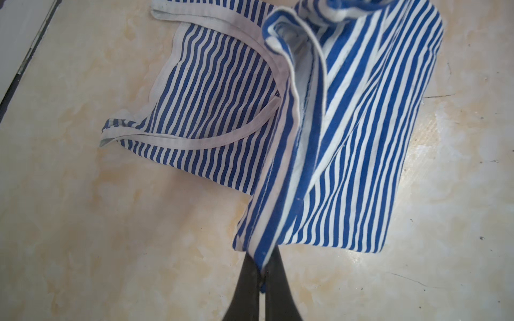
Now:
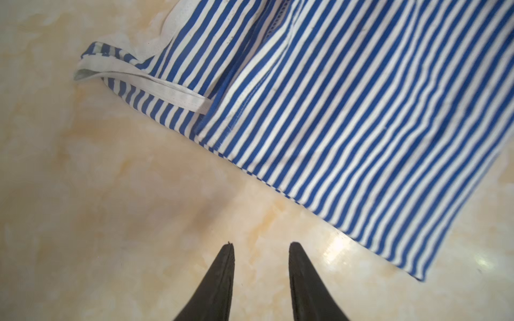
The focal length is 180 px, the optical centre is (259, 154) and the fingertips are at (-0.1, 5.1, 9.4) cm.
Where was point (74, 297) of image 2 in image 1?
[118, 295]
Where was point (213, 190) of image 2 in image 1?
[197, 199]
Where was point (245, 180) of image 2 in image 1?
[217, 188]
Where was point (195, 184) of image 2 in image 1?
[184, 197]
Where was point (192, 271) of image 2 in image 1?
[193, 262]
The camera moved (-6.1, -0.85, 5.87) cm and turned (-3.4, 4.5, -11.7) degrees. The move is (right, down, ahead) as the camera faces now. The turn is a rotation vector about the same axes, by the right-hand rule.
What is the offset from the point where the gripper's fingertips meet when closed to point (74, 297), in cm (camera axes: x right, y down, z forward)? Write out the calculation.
Same point in image 1: (118, 295)
Lens distortion: small, but non-square pixels can throw off triangulation
Depth ≈ 16.3 cm
Right of the camera ≈ -16.8 cm
Down from the camera ≈ 12.2 cm
Offset = (right, down, depth) − fingertips = (-16.8, 12.2, 16.3) − (-0.1, 5.1, 9.4) = (-16.7, 7.1, 6.9) cm
Between the fingers? no
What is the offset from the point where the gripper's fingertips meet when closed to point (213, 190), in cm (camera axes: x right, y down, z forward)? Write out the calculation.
Same point in image 1: (197, 199)
Lens distortion: small
With the camera's turn undone = (197, 199) rotated by (3.4, -4.5, 11.7) degrees = (175, 174)
Disparity in x = 175 − 213 = -38 px
Pixels from centre = 175 − 259 = -84 px
Depth = (focal length × move right − pixels from centre × move ahead) ÷ disparity = (180 × (-6.1) − (-84) × 5.87) ÷ (-38) = (-1098 − (-493.08)) ÷ (-38) = -604.92 ÷ (-38) = 15.9 cm
Right of the camera ≈ -4.1 cm
Down from the camera ≈ 3.0 cm
Offset = (right, down, depth) − fingertips = (-4.1, 3.0, 15.9) − (-0.1, 5.1, 9.4) = (-4.0, -2.1, 6.5) cm
Between the fingers? no
